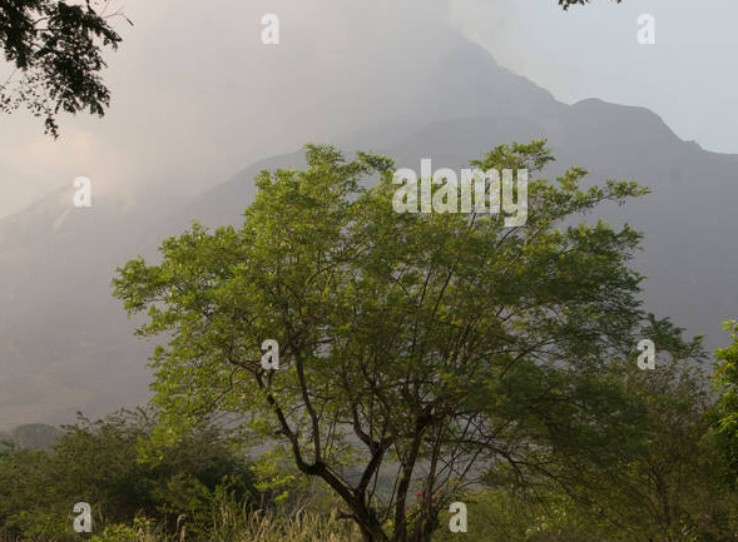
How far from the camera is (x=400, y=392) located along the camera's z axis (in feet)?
66.2

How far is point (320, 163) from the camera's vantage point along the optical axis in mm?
21138

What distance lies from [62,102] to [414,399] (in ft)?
33.6

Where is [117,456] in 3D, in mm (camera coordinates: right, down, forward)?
(-6701, 4969, 31537)

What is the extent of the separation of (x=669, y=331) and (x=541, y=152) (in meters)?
4.29

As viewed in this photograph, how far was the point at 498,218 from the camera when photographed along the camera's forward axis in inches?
840

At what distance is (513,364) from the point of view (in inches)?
778

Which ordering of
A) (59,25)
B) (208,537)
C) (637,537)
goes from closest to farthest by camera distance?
(59,25) < (208,537) < (637,537)

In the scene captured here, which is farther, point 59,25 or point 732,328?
point 732,328

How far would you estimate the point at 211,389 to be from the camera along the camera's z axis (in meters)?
19.7

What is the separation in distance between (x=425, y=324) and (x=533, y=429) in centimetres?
261

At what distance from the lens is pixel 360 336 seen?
63.9ft

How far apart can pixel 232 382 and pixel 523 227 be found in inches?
246

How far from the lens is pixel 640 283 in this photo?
74.4 feet

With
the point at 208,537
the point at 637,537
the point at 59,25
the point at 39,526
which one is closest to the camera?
the point at 59,25

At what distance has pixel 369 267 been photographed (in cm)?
2002

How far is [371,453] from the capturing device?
2067 centimetres

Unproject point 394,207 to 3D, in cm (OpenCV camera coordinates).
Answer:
(47, -116, 2084)

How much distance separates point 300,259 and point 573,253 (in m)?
5.04

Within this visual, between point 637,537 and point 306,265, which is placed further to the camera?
point 637,537

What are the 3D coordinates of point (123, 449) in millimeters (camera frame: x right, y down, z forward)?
(-6600, 4849, 31841)

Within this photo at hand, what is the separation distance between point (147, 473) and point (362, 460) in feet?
38.8

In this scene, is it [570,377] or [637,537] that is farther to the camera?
[637,537]
